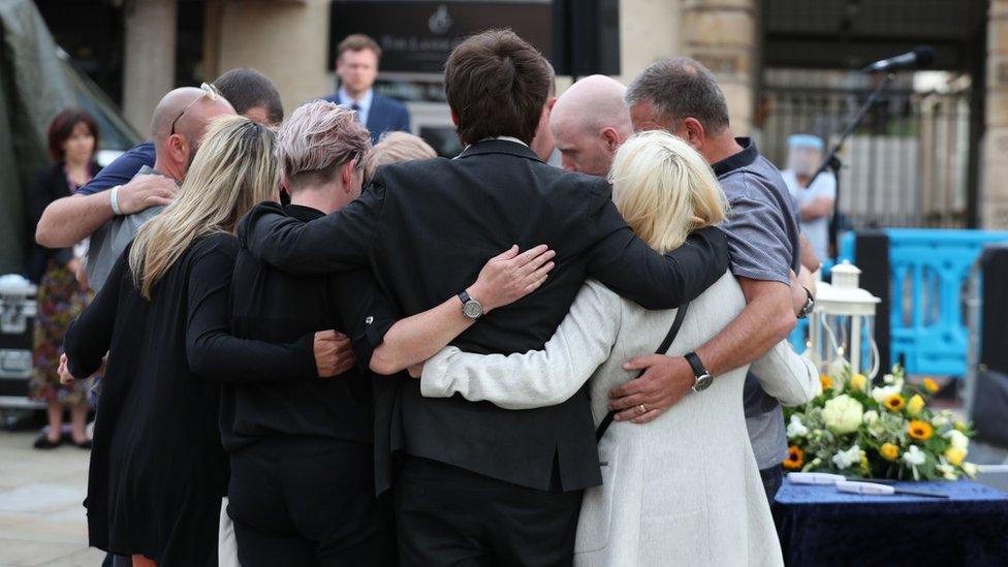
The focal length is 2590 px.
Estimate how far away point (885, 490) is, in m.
8.344
